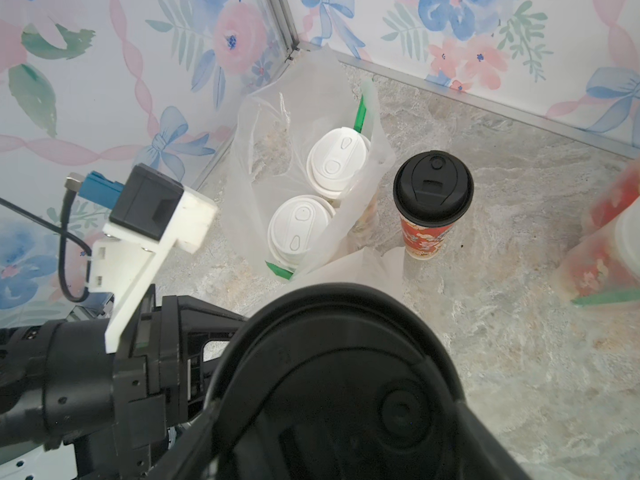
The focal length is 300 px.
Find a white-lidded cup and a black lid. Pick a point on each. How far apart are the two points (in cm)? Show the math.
White-lidded cup: at (301, 218), depth ~ 35.3 cm
Black lid: at (432, 187), depth ~ 33.6 cm
Difference across the image ~ 15.2 cm
Depth difference = 35.3 - 33.6 = 1.7 cm
Total distance = sqrt(difference across the image**2 + depth difference**2) = sqrt(15.2**2 + 1.7**2) = 15.3 cm
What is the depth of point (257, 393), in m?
0.092
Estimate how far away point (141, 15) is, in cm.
48.4
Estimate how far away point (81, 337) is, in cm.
16.6
